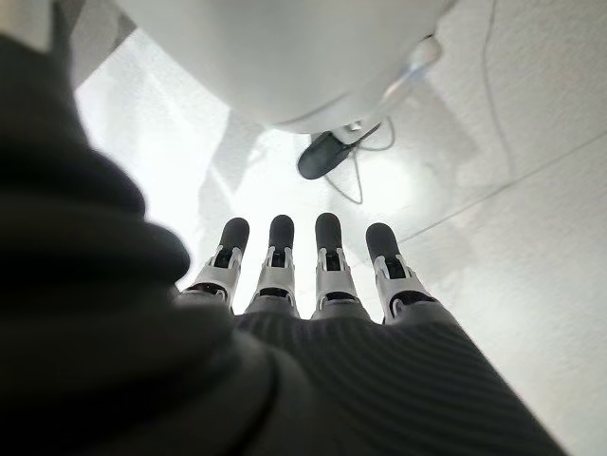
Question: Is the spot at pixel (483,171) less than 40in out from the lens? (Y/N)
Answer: Y

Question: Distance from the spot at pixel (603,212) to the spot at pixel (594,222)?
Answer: 1.0in

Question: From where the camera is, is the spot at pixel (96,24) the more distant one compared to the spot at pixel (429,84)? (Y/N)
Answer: Y

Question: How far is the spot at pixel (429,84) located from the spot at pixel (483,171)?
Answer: 7.5in

